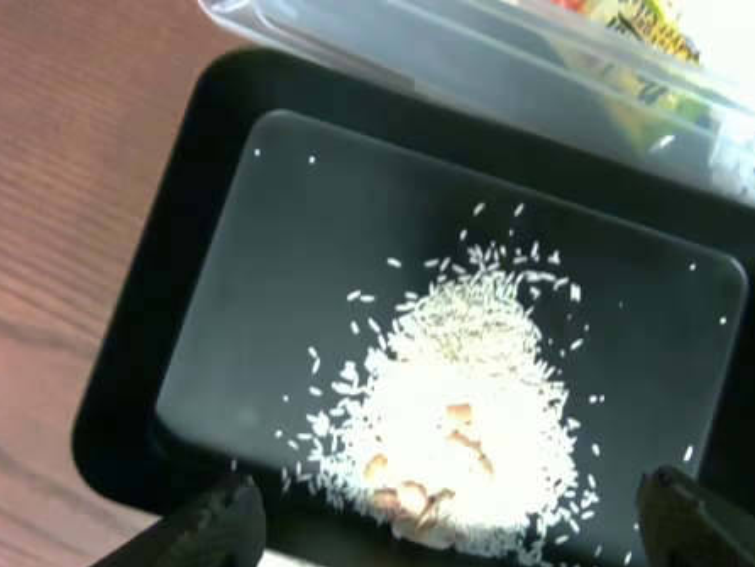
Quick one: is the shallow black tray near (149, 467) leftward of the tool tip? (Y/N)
Y
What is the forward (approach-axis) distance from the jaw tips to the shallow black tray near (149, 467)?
4.3 inches
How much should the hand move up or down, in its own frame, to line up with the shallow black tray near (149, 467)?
down 3.7 inches
